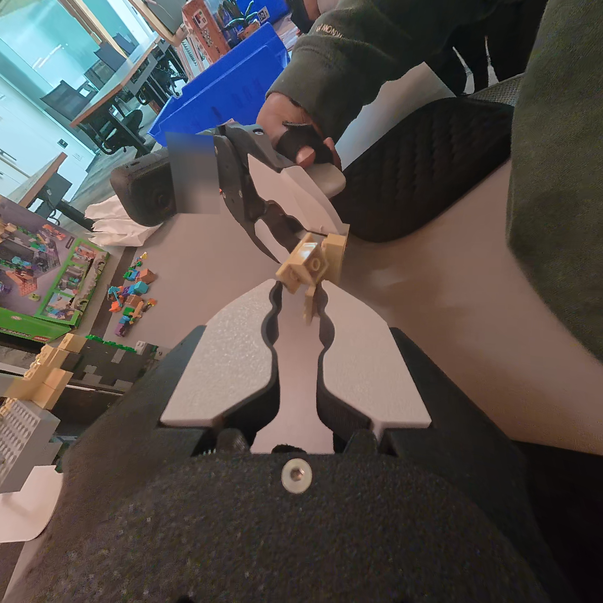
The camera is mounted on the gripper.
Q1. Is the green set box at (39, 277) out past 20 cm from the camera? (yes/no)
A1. Yes

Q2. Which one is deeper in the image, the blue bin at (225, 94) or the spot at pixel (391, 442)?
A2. The blue bin at (225, 94)

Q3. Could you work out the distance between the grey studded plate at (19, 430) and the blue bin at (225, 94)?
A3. 54.7 cm

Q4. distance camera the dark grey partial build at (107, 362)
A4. 28.2 cm

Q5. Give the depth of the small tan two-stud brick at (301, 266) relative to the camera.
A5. 12.2 cm

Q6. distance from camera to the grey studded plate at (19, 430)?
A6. 19.4 cm

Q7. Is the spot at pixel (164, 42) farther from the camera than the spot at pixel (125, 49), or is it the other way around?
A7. The spot at pixel (125, 49)

